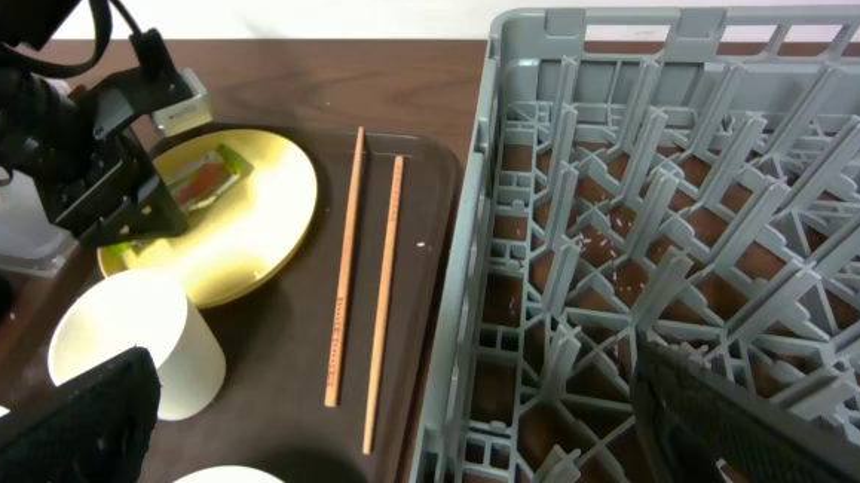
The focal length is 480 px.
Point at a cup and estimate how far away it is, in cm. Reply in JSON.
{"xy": [132, 311], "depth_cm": 28.6}
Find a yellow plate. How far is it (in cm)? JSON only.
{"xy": [238, 244], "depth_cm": 39.2}
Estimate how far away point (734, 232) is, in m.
0.294
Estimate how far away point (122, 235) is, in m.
0.344
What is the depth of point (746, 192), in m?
0.352
